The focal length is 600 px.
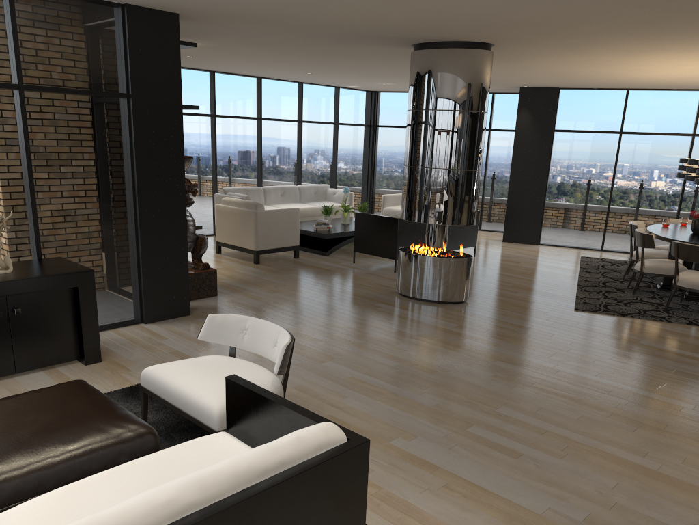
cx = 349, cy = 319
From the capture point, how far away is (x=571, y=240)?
11024 mm

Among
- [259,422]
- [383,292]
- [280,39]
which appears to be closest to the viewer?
[259,422]

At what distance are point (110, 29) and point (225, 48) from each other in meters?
2.58

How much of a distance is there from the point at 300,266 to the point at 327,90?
516 cm

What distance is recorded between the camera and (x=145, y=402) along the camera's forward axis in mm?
3591

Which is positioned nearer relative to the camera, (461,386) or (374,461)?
(374,461)

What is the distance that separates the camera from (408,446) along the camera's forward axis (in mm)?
3637

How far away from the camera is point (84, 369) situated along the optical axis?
4578mm

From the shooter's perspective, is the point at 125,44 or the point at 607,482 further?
the point at 125,44

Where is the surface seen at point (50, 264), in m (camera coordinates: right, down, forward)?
(-2.29, -0.42, 4.62)

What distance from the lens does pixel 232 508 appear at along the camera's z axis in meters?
1.72

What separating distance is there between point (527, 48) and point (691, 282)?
10.3 feet

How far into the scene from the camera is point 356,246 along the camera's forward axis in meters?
8.78

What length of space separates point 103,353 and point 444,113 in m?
4.09

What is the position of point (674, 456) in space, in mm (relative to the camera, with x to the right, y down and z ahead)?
(1964, 822, 3647)

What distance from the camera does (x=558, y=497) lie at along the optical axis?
3.16 metres

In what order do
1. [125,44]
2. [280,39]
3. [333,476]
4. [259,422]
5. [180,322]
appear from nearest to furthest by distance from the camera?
1. [333,476]
2. [259,422]
3. [125,44]
4. [180,322]
5. [280,39]

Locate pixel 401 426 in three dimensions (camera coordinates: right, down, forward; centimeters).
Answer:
(34, 68, 387)

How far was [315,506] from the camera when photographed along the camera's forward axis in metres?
1.99

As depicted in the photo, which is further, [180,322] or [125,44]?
[180,322]

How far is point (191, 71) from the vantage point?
9798 millimetres

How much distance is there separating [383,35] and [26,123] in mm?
3358

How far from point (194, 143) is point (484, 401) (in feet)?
25.3
